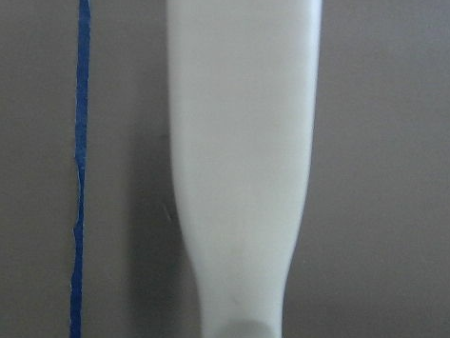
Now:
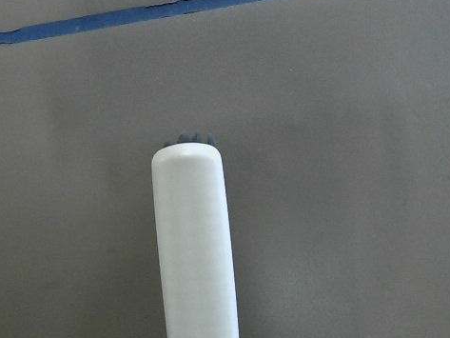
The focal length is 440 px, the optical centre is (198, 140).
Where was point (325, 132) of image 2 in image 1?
[408, 63]
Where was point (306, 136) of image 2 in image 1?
[393, 63]
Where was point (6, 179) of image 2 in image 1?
[146, 44]
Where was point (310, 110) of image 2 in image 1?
[402, 43]
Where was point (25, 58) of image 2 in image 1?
out of view
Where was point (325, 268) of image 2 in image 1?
[378, 166]
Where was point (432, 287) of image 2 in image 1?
[448, 193]
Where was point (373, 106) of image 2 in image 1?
[449, 51]
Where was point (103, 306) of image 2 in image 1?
hidden
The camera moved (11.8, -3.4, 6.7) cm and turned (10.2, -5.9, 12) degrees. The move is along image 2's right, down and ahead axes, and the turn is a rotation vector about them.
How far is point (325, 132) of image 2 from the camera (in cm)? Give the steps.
Same point in image 1: (408, 63)
Lens distortion: small
Corrected for the turn = (408, 63) rotated by (-10.2, 5.9, -12) degrees = (447, 92)
Parallax in x = 447 - 325 = 122 px
Pixels from centre = 447 - 198 = 249 px
Depth = (focal length * move right - pixels from centre * move ahead) / parallax = (440 * 11.8 - 249 * 6.7) / 122 = (5192 - 1668.3) / 122 = 3523.7 / 122 = 28.9 cm
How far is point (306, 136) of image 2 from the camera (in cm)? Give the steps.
Same point in image 1: (393, 63)
Lens distortion: small
Corrected for the turn = (393, 63) rotated by (-10.2, 5.9, -12) degrees = (431, 95)
Parallax in x = 431 - 306 = 125 px
Pixels from centre = 431 - 198 = 233 px
Depth = (focal length * move right - pixels from centre * move ahead) / parallax = (440 * 11.8 - 233 * 6.7) / 125 = (5192 - 1561.1) / 125 = 3630.9 / 125 = 29.0 cm
